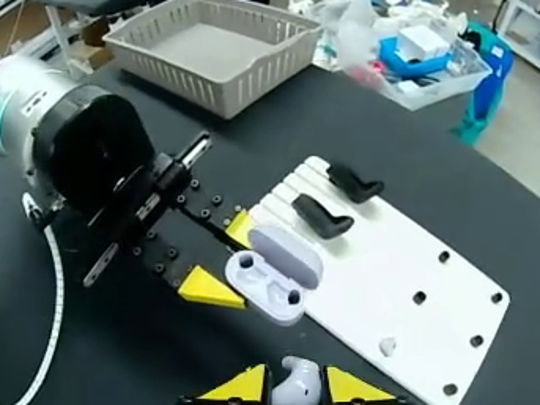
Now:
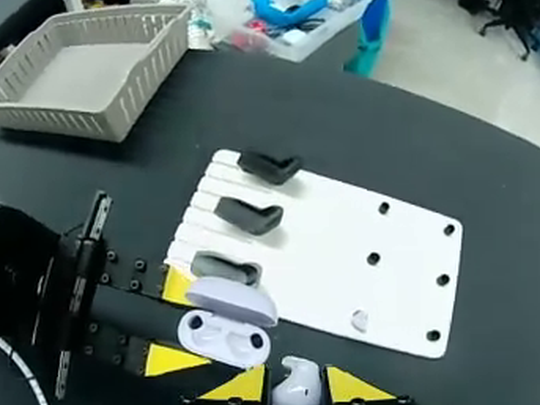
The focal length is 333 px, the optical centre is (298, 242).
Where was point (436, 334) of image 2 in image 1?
[453, 389]
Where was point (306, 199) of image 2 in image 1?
[376, 222]
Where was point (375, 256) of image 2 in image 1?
[422, 295]
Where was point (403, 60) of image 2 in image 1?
[503, 147]
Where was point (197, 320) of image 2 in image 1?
[249, 260]
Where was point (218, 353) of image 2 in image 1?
[256, 295]
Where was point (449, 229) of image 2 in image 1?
[497, 297]
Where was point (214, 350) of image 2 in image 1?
[254, 291]
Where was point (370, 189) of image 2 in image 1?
[436, 236]
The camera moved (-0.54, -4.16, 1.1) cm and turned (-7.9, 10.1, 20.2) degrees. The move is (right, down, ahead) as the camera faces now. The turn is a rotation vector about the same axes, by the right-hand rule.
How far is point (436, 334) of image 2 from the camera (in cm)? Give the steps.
Match in image 1: (453, 389)
Lens distortion: too large to triangulate
Depth: about 30.5 cm
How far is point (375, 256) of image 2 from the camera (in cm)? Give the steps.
Match in image 1: (422, 295)
Lens distortion: too large to triangulate
Depth: about 32.7 cm
